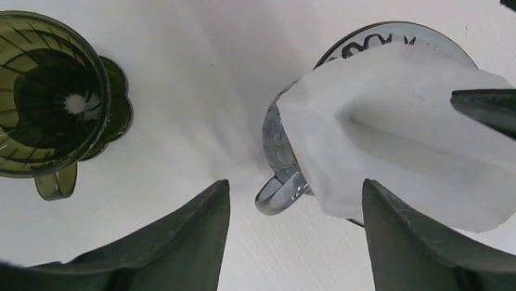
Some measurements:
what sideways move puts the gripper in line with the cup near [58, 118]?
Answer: Left 7.8 in
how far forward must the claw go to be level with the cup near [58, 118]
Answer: Approximately 5.0 in
